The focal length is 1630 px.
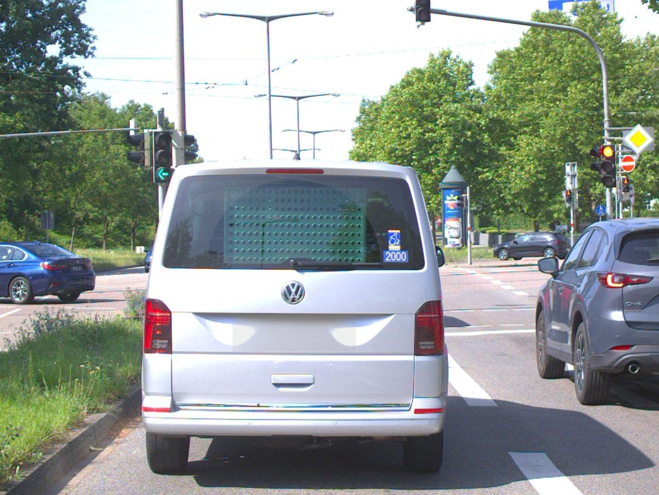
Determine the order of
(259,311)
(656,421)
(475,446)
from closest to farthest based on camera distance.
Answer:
(259,311), (475,446), (656,421)

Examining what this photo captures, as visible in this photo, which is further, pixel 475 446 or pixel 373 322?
pixel 475 446

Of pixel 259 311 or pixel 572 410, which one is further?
pixel 572 410

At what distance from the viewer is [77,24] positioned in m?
79.7

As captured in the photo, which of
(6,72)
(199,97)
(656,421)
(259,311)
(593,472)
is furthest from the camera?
(6,72)

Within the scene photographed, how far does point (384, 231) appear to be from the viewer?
926 cm

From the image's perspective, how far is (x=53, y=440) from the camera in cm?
1024

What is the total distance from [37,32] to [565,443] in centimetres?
6938

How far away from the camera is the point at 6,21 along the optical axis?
74.3m

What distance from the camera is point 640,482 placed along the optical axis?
32.9 feet

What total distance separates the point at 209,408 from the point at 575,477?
7.25 feet

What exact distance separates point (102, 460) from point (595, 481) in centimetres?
328

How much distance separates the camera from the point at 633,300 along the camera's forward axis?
13.6m

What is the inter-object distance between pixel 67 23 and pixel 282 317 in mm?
71877

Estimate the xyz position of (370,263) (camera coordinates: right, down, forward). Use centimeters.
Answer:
(23, 9, 924)

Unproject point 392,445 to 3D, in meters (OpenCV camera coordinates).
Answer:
(0.36, 1.11, 9.24)

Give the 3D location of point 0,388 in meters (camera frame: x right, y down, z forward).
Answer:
(-2.45, 1.05, 12.20)

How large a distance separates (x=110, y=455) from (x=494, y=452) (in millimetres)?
2668

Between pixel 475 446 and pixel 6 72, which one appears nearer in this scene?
pixel 475 446

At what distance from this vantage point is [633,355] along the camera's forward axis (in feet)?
44.1

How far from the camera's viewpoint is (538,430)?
1246 centimetres

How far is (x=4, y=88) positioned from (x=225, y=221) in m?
70.6

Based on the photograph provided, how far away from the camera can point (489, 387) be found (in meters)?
16.0
